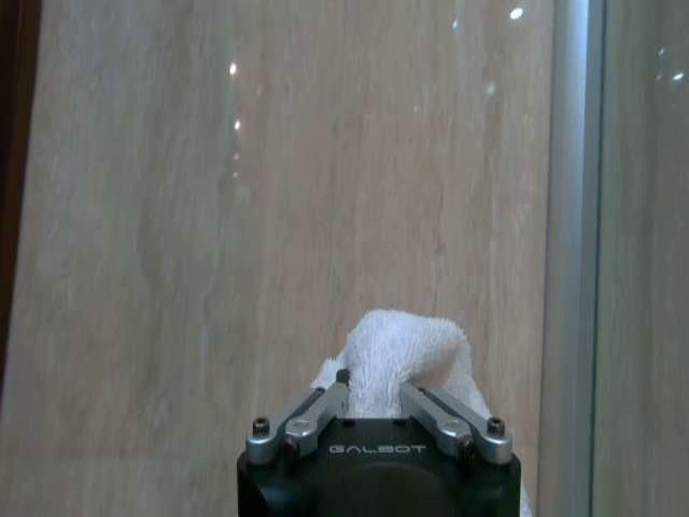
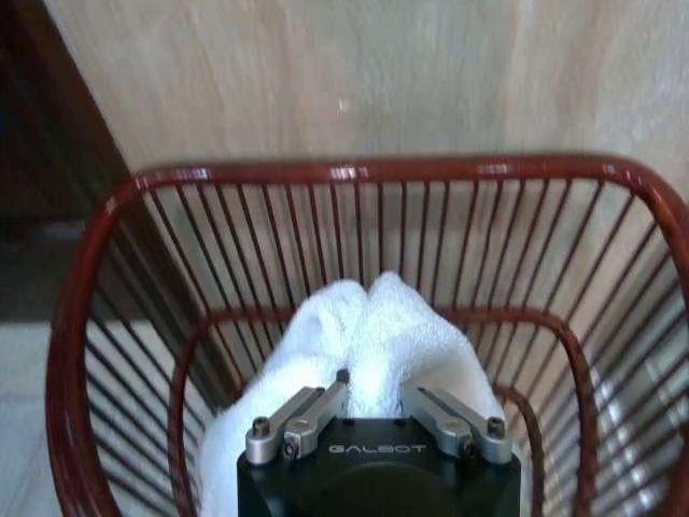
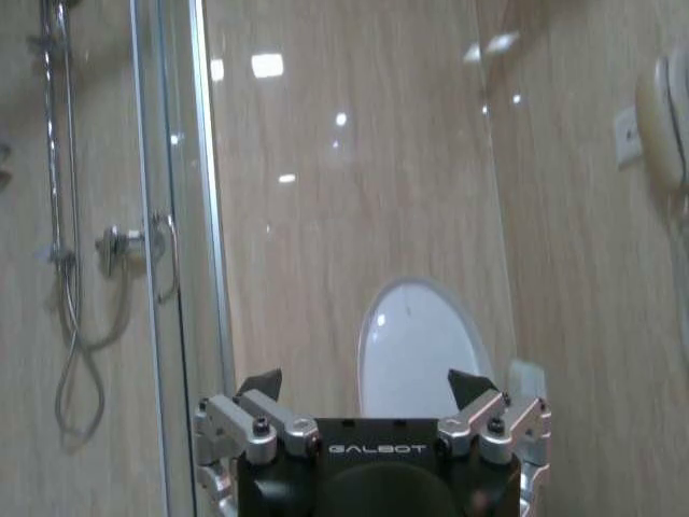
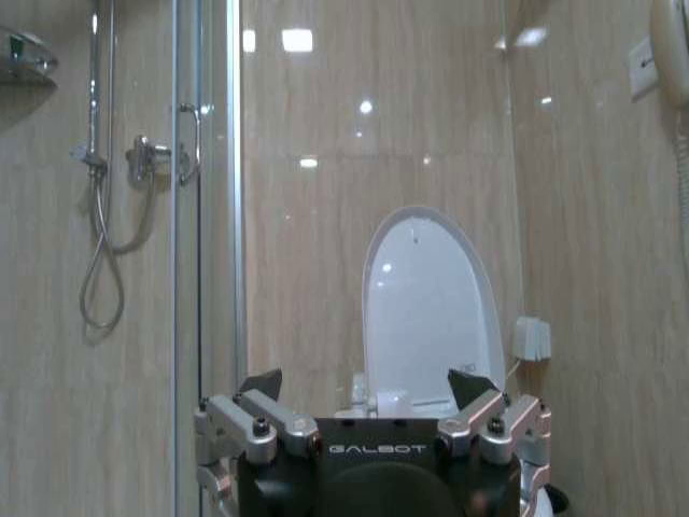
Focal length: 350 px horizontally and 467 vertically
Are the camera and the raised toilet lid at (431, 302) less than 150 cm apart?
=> Yes.
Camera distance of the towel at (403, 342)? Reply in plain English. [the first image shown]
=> Roughly 20.3 cm from the viewpoint.
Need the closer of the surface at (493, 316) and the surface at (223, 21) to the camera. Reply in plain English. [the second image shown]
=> The surface at (223, 21), I think.
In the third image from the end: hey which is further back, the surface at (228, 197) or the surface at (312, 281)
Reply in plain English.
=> The surface at (312, 281) is more distant.
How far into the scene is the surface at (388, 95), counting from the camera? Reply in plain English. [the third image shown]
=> 135.9 cm from the camera.
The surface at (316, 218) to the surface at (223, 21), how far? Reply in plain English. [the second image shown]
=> 15.0 cm
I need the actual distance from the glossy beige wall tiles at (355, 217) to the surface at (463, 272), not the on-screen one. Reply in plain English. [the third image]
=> Looks like 44.4 cm.
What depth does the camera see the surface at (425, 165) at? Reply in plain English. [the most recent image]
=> 136.6 cm or so.
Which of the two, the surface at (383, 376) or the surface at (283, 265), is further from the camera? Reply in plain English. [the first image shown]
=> The surface at (283, 265) is further away.
